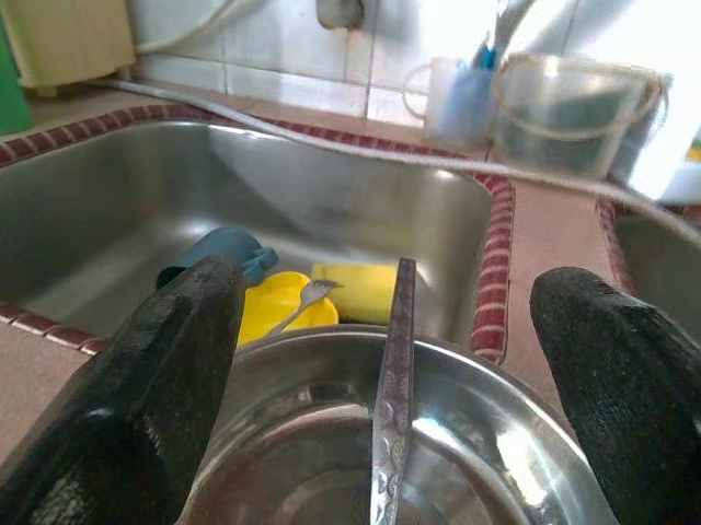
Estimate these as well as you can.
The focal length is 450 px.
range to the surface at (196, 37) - 542 millimeters
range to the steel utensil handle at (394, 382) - 152 millimeters
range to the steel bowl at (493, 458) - 152 millimeters
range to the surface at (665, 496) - 62 millimeters
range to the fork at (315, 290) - 391 millimeters
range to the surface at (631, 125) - 355 millimeters
